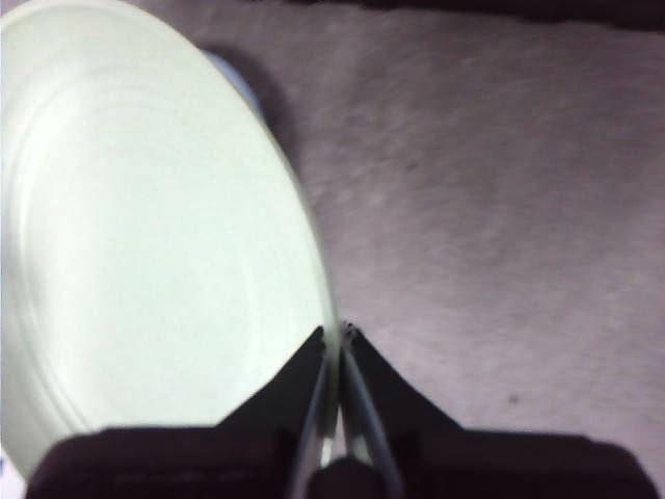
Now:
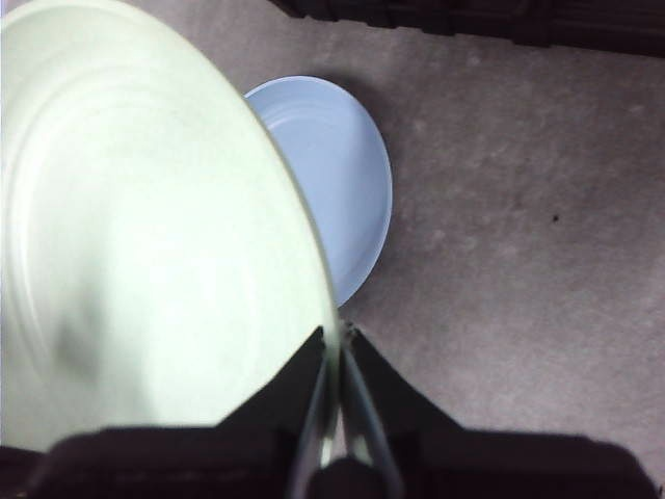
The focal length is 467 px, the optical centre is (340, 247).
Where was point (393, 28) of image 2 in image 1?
[260, 2]
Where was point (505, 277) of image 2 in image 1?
[374, 224]
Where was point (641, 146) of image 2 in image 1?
[473, 94]
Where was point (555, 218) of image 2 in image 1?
[410, 167]
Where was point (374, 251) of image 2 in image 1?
hidden
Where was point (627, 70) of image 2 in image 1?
[458, 25]
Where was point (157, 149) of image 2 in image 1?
moved
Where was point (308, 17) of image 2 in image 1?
out of view
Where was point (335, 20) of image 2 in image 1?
out of view
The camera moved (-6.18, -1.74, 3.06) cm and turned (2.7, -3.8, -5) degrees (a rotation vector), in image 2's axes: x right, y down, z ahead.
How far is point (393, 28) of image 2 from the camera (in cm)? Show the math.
Match in image 1: (260, 2)
Lens distortion: small
With the camera's turn undone = (260, 2) rotated by (-2.7, 3.8, 5) degrees = (313, 27)
Shift in x = 313 − 393 = -80 px
Pixels from centre = 313 − 340 = -27 px
Depth = (focal length × move right − pixels from centre × move ahead) ÷ shift = (467 × (-6.18) − (-27) × 3.06) ÷ (-80) = (-2886.06 − (-82.62)) ÷ (-80) = -2803.44 ÷ (-80) = 35.0 cm
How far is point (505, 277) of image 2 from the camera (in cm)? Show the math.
Match in image 1: (374, 224)
Lens distortion: small
With the camera's turn undone = (374, 224) rotated by (-2.7, 3.8, 5) degrees = (406, 250)
Shift in x = 406 − 505 = -99 px
Pixels from centre = 406 − 340 = 66 px
Depth = (focal length × move right − pixels from centre × move ahead) ÷ shift = (467 × (-6.18) − 66 × 3.06) ÷ (-99) = (-2886.06 − 201.96) ÷ (-99) = -3088.02 ÷ (-99) = 31.2 cm
